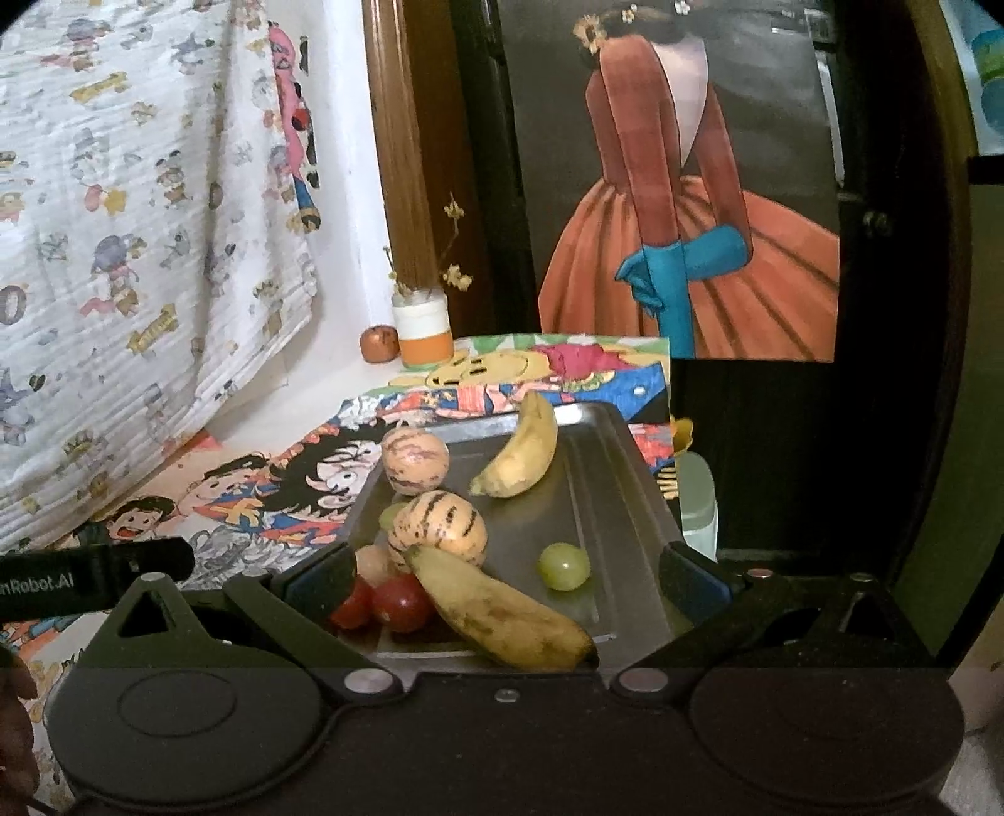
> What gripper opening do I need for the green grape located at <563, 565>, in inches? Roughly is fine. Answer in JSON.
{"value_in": 1}
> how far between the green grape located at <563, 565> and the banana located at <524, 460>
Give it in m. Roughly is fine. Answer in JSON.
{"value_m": 0.11}
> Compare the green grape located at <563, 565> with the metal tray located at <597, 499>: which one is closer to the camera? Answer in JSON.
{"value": "green grape"}
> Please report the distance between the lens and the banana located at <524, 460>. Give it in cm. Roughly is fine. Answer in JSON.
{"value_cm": 32}
